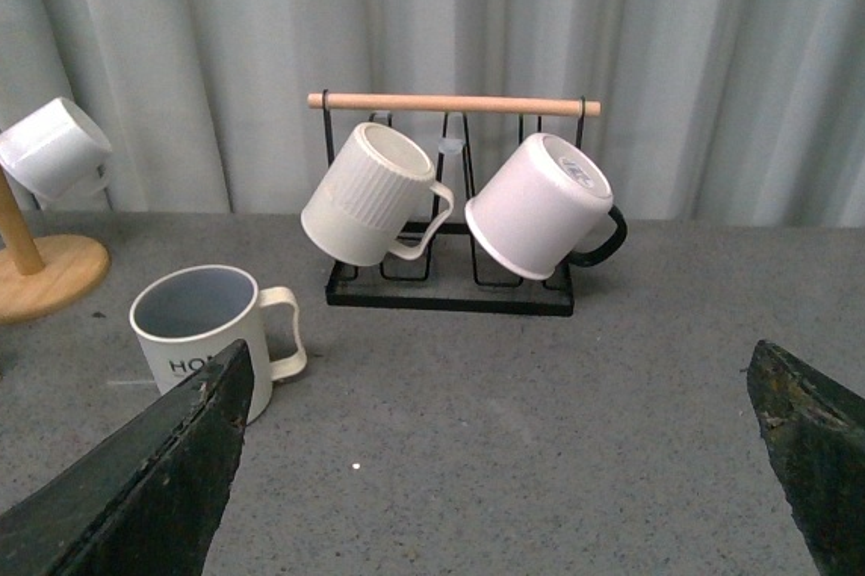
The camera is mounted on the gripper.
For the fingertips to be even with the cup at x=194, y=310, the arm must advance 273 mm.
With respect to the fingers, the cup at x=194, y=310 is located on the left.
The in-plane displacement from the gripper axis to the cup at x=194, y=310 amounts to 190 mm to the left and 210 mm down.
